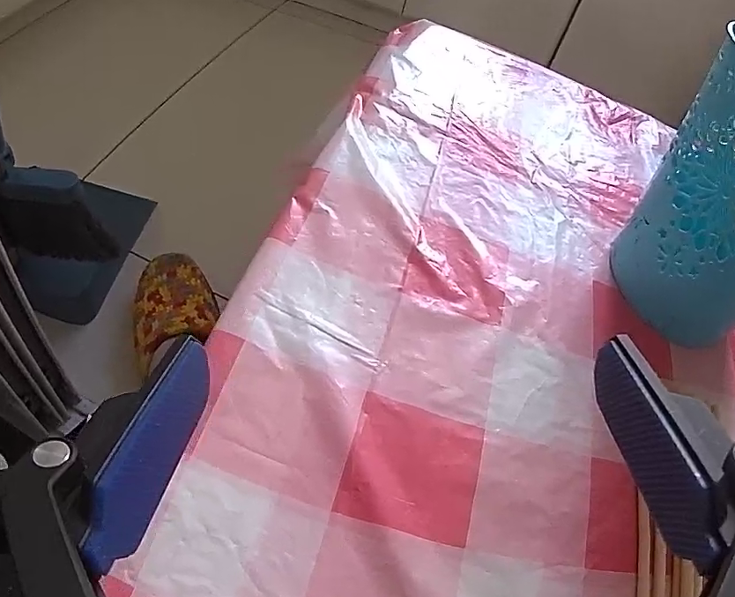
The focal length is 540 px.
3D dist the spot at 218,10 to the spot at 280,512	1.266 metres
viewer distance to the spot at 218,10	1.144 metres
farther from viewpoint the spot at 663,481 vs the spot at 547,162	the spot at 547,162
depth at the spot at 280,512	0.193 metres
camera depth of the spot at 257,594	0.172 metres
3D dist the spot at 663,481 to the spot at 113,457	0.092 metres
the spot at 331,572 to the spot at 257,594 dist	0.028 metres
